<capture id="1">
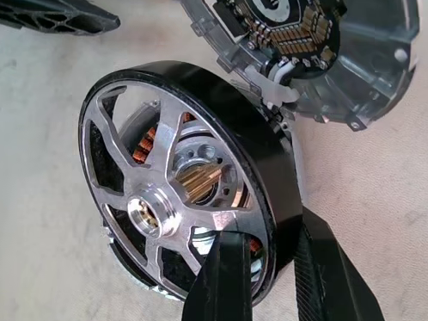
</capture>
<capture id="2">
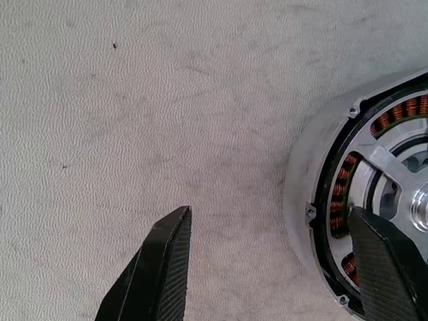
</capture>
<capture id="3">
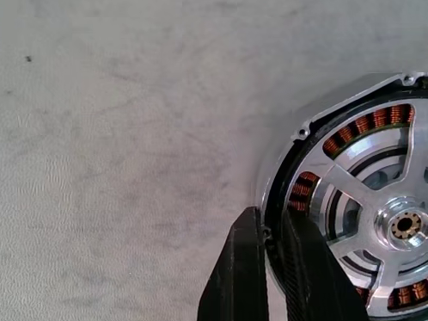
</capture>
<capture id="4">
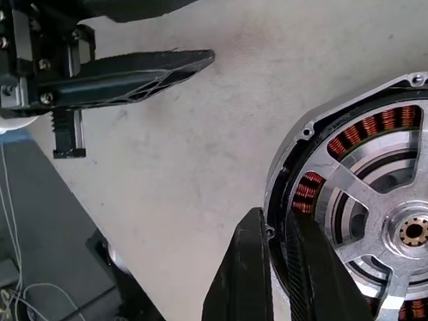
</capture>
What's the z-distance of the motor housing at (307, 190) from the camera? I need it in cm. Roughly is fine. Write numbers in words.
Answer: Ten centimetres
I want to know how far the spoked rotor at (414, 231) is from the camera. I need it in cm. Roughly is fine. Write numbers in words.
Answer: Nine centimetres
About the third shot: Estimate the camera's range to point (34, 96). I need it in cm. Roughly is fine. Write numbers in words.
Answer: Eleven centimetres
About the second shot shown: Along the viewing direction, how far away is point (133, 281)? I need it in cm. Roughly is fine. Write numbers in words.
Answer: Seven centimetres
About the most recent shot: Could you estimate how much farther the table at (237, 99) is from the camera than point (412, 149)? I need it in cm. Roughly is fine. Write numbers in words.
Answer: Nine centimetres
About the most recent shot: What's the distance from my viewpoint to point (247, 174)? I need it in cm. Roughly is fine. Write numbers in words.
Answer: Nineteen centimetres
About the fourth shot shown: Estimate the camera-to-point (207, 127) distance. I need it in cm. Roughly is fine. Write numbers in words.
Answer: Twenty centimetres
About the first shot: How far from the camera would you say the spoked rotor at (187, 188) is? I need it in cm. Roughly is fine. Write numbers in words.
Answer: Ten centimetres
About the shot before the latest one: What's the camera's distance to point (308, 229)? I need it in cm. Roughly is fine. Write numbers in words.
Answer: Eight centimetres
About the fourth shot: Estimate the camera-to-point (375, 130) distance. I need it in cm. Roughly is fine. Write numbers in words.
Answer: Nine centimetres
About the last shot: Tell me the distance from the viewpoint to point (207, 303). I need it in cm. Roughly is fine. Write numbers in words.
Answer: Seven centimetres
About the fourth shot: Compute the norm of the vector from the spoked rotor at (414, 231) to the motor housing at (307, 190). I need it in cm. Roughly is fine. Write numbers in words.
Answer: Three centimetres
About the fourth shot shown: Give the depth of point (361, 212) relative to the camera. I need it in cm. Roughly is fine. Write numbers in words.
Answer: Nine centimetres
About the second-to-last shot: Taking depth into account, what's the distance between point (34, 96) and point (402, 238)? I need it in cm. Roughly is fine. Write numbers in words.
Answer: Twelve centimetres
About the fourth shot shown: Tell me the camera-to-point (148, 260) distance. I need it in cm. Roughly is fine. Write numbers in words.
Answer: Twenty-five centimetres
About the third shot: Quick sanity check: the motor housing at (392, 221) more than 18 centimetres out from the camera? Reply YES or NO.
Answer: NO
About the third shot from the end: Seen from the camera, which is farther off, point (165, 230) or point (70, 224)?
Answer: Point (70, 224)
